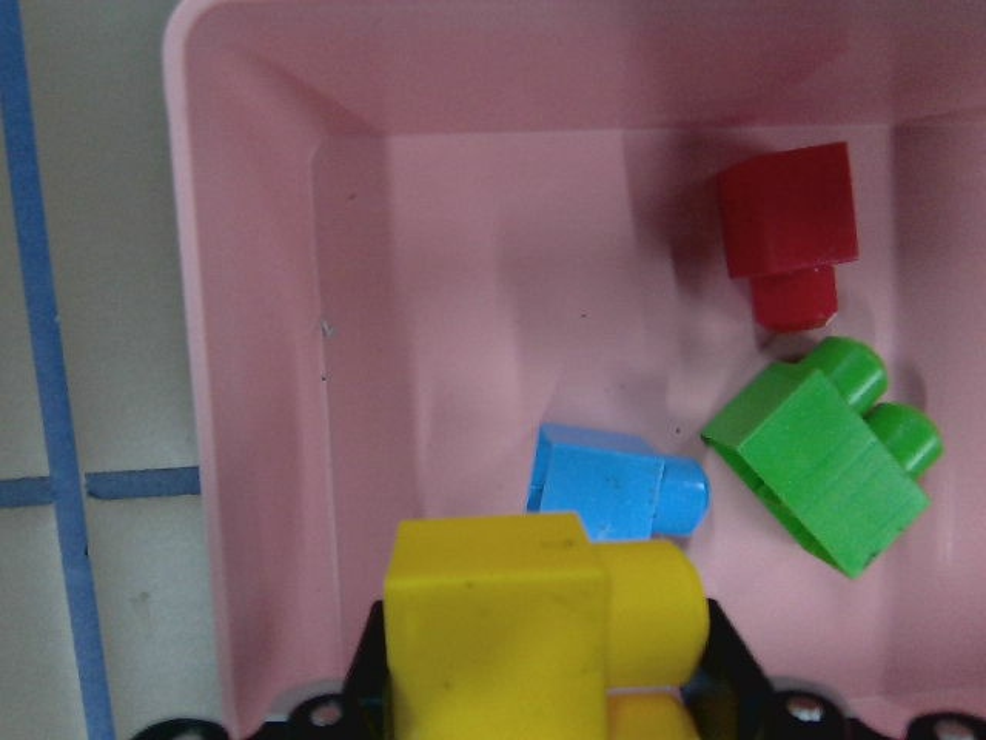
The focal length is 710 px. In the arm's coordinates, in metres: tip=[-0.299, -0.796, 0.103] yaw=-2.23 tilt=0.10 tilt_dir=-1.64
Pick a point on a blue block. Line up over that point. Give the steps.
Blue block: at (632, 492)
Spot straight below the gripper: (552, 629)
Gap right in the image: about 0.037 m
Gap up in the image: about 0.014 m
Image right, in the arm's axes = (cos(yaw), sin(yaw)) = (cos(-2.23), sin(-2.23)) = (-0.612, -0.790)
Image up, in the arm's axes = (-sin(yaw), cos(yaw)) = (0.790, -0.612)
Move = gap right * image right + gap up * image up = 0.037 * (-0.612, -0.790) + 0.014 * (0.790, -0.612) = (-0.012, -0.038) m
New position = tip + move = (-0.299, -0.796) + (-0.012, -0.038) = (-0.311, -0.834) m
Distance to move = sqrt((-0.012)^2 + (-0.038)^2) = 0.040 m
Lined up before moving (within 0.02 m)? 0.040 >= 0.02, so no
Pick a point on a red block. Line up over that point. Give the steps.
Red block: at (786, 201)
Spot straight below the gripper: (552, 629)
Gap right in the image: about 0.090 m
Gap up in the image: about 0.108 m
Image right, in the arm's axes = (cos(yaw), sin(yaw)) = (cos(-2.23), sin(-2.23)) = (-0.612, -0.790)
Image up, in the arm's axes = (-sin(yaw), cos(yaw)) = (0.790, -0.612)
Move = gap right * image right + gap up * image up = 0.090 * (-0.612, -0.790) + 0.108 * (0.790, -0.612) = (0.030, -0.137) m
New position = tip + move = (-0.299, -0.796) + (0.030, -0.137) = (-0.269, -0.933) m
Distance to move = sqrt(0.030^2 + (-0.137)^2) = 0.140 m
Lined up before moving (within 0.02 m)? 0.140 >= 0.02, so no
